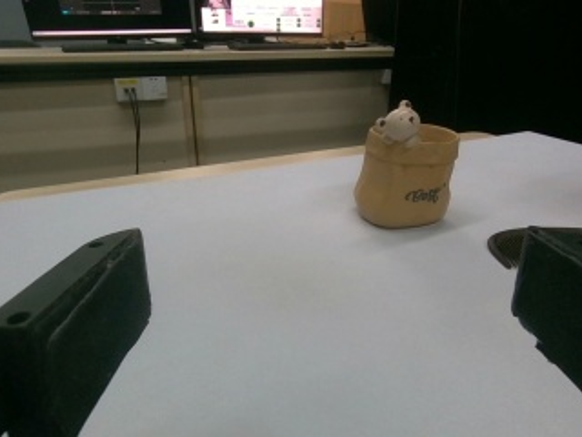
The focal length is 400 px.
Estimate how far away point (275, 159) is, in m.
0.59
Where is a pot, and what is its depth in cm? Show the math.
Location: (406, 179)
Edges: (394, 228), (420, 118)
Apparent span = sqrt((420 - 394)^2 + (228 - 118)^2) = 113 px
Actual span ≈ 9.4 cm
Depth = focal length * actual span / apparent span = 400 * 9.4 / 113 = 33.3 cm
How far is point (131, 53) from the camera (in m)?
1.30
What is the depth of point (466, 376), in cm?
20.5
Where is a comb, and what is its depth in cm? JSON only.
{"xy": [510, 244], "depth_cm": 32.2}
